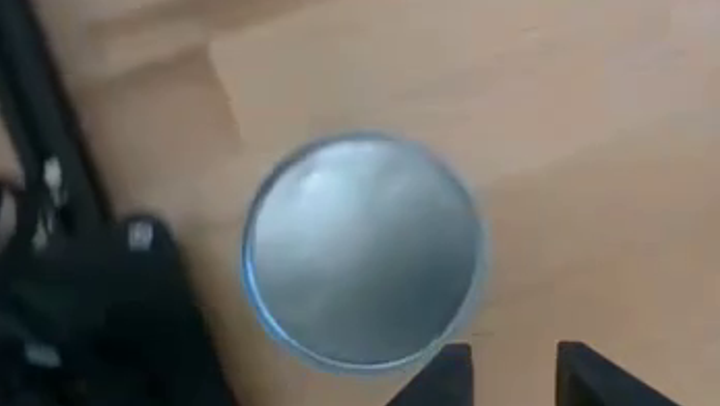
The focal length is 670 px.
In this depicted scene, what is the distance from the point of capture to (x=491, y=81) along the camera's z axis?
0.911 feet

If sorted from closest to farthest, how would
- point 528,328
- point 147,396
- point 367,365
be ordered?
1. point 367,365
2. point 147,396
3. point 528,328

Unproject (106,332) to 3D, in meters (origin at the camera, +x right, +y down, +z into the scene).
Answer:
(-0.091, 0.047, 0.253)

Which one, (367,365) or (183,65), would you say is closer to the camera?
(367,365)

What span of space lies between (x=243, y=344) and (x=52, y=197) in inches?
3.58

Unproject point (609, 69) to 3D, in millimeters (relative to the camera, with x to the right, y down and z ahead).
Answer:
(105, -56, 275)

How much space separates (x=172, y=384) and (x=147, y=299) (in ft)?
0.109

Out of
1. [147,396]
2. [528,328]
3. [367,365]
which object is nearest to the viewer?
[367,365]

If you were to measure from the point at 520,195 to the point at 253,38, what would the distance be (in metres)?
0.126

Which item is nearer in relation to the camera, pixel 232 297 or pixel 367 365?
pixel 367 365

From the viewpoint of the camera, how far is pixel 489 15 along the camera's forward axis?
0.913ft

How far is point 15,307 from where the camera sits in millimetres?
252

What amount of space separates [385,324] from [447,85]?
12.9cm

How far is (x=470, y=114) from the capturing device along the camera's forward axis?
0.278 m

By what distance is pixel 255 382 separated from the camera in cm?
28.0

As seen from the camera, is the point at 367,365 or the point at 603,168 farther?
the point at 603,168

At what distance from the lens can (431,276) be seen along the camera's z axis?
0.183 m

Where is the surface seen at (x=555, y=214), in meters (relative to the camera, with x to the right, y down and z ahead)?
(0.082, 0.005, 0.275)

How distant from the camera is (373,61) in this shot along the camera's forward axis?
281 mm

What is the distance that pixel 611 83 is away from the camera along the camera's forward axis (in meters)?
0.275

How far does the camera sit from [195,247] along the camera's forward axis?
0.283 meters

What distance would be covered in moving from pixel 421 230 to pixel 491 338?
110 mm

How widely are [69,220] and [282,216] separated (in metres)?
0.118
